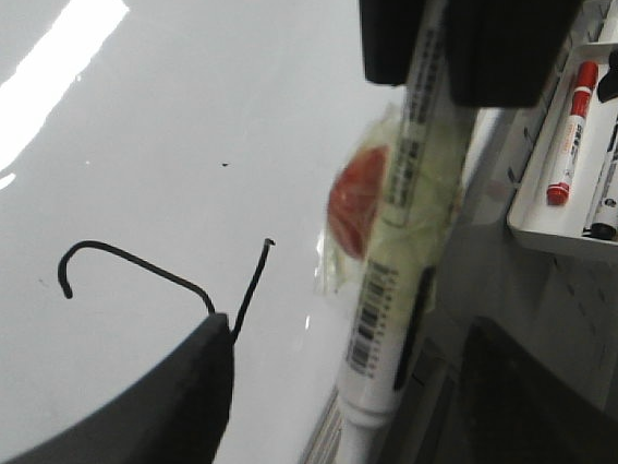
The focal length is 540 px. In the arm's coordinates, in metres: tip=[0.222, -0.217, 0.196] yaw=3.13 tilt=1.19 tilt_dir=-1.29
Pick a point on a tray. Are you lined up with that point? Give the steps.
Tray: at (544, 233)
Going straight down, the gripper lands at: (346, 352)
Offset right in the picture ≈ 0.013 m
Offset up in the picture ≈ 0.186 m
Picture right, in the arm's axes = (cos(yaw), sin(yaw)) = (cos(3.13), sin(3.13)) = (-1.000, 0.012)
Picture up, in the arm's axes = (-sin(yaw), cos(yaw)) = (-0.012, -1.000)
Move = offset right × picture right + offset up × picture up = 0.013 × (-1.000, 0.012) + 0.186 × (-0.012, -1.000) = (-0.015, -0.186) m
Target = tip + move = (0.222, -0.217) + (-0.015, -0.186) = (0.207, -0.403) m
Length of the move = √((-0.015)² + (-0.186)²) = 0.187 m
Lined up (within 0.02 m)? 0.187 ≥ 0.02, so no
